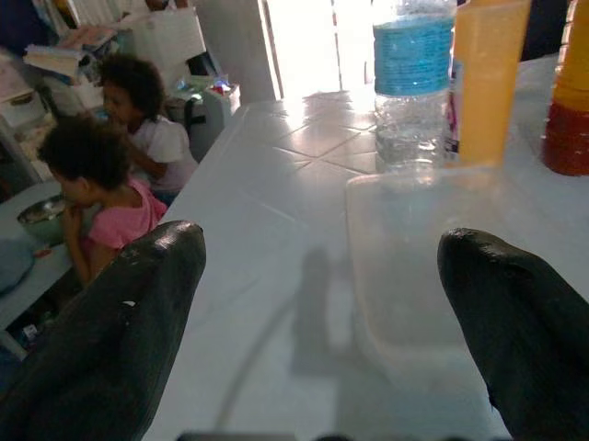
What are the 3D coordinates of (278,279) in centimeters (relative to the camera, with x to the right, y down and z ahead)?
(-1.4, 4.5, 27.1)

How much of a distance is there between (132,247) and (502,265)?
2.99 inches

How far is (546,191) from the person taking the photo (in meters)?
0.33

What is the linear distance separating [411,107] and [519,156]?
0.16m

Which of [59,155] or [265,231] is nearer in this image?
[265,231]

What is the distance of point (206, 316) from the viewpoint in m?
0.25

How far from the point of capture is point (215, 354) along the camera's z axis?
0.717ft

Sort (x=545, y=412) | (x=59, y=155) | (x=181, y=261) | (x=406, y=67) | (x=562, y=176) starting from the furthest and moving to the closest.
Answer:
1. (x=59, y=155)
2. (x=562, y=176)
3. (x=406, y=67)
4. (x=181, y=261)
5. (x=545, y=412)

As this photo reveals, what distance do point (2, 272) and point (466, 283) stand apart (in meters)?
1.06

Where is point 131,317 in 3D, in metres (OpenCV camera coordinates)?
(-0.027, 0.016, 0.061)

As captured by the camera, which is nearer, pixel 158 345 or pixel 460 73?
pixel 158 345

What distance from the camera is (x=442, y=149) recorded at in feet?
1.11

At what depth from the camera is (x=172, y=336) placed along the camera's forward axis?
0.08 meters

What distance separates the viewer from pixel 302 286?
26.0 centimetres

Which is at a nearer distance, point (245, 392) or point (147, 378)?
point (147, 378)

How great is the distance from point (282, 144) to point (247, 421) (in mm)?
409

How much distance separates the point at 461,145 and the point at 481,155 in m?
0.02

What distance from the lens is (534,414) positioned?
2.56 inches

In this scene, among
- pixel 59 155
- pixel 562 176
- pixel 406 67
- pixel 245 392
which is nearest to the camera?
pixel 245 392

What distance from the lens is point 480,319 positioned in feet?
0.26

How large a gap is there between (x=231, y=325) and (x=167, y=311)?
0.17 m

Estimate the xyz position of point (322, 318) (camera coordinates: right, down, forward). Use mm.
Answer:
(16, 62, 231)

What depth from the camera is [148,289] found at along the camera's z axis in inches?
2.63
